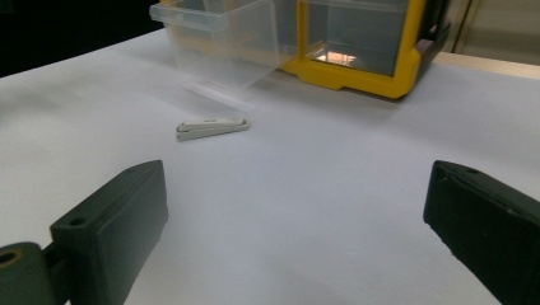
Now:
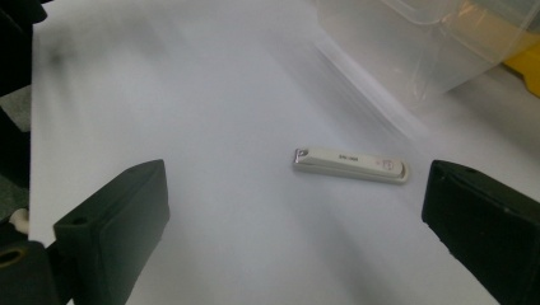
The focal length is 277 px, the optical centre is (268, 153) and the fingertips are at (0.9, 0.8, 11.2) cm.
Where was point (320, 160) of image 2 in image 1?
[192, 125]
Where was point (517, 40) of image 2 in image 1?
[279, 57]
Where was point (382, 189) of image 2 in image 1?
[236, 134]
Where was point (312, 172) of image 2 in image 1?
[191, 138]
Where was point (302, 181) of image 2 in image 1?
[185, 143]
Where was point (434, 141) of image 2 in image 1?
[262, 110]
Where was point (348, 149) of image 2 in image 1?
[208, 118]
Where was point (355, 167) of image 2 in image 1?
[215, 124]
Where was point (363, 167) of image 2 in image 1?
[220, 123]
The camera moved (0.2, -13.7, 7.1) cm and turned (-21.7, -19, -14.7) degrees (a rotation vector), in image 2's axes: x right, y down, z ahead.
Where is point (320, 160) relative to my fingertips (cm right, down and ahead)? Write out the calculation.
Same point in image 1: (192, 125)
Lens distortion: small
With the camera's turn undone = (192, 125) rotated by (21.7, 19, 14.7) degrees = (307, 3)
Parallax in y = 3 - 160 = -157 px
Pixels from centre = 3 - 153 = -150 px
Depth = (focal length · move down - pixels from centre · move ahead) / parallax = (277 · (-13.7) - (-150) · 7.1) / (-157) = (-3794.9 - (-1065)) / (-157) = -2729.9 / (-157) = 17.4 cm
Right of the camera = (x - centre x) · depth / focal length = (320 - 268) · 17.4 / 277 = 3.3 cm
Down from the camera = (y - centre y) · depth / focal length = (160 - 153) · 17.4 / 277 = 0.4 cm
Offset = (right, down, depth) - fingertips = (3.3, 0.4, 17.4) - (0.9, 0.8, 11.2) = (2.4, -0.4, 6.2) cm
Between the fingers? no
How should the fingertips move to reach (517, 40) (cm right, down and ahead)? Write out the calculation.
Same point in image 1: (279, 57)
Lens distortion: small
With the camera's turn undone = (279, 57) rotated by (21.7, 19, 14.7) degrees = (444, -82)
Parallax in y = -82 - 40 = -122 px
Pixels from centre = -82 - 153 = -235 px
Depth = (focal length · move down - pixels from centre · move ahead) / parallax = (277 · (-13.7) - (-235) · 7.1) / (-122) = (-3794.9 - (-1668.5)) / (-122) = -2126.4 / (-122) = 17.4 cm
Right of the camera = (x - centre x) · depth / focal length = (517 - 268) · 17.4 / 277 = 15.6 cm
Down from the camera = (y - centre y) · depth / focal length = (40 - 153) · 17.4 / 277 = -7.1 cm
Offset = (right, down, depth) - fingertips = (15.6, -7.1, 17.4) - (0.9, 0.8, 11.2) = (14.7, -7.9, 6.2) cm
Between the fingers? no
